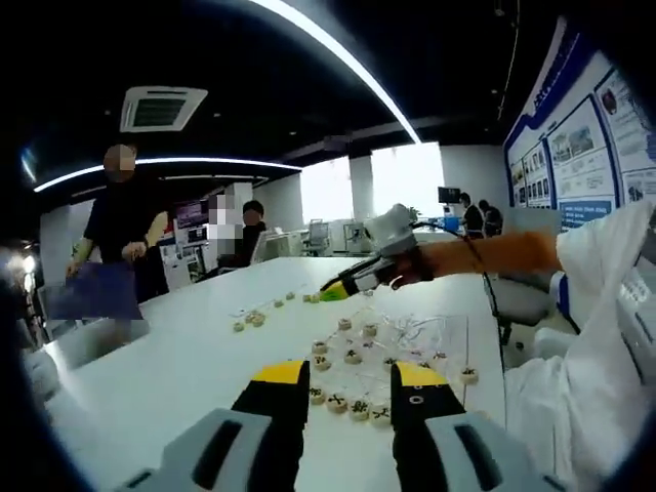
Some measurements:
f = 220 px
Does the gap between the lens and the spot at x=230, y=388 exceed 20 cm? (Y/N)

Y

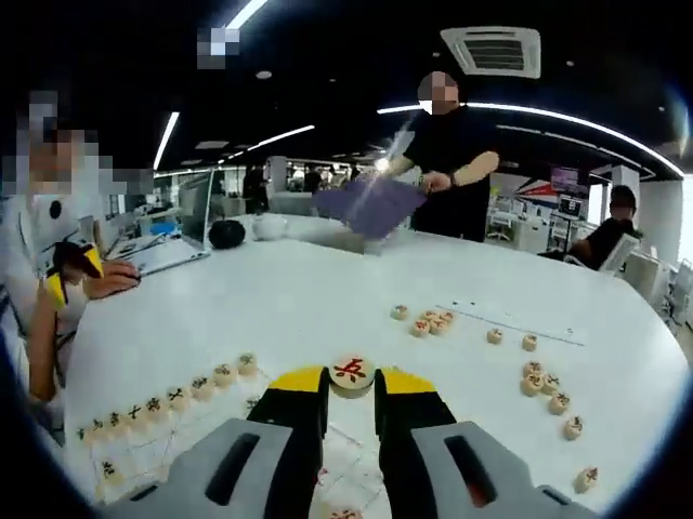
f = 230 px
Does the gap between the lens and the spot at x=511, y=305 exceed 70 cm? (Y/N)

N

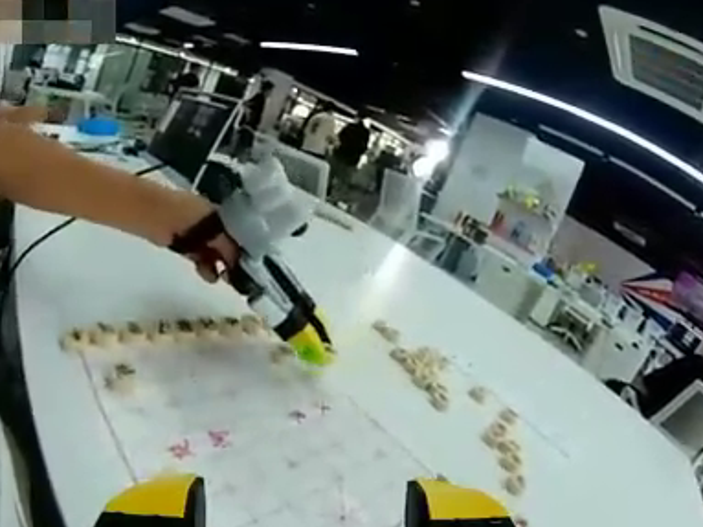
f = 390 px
Does the gap between the lens and the spot at x=489, y=160 exceed 200 cm? (Y/N)

Y

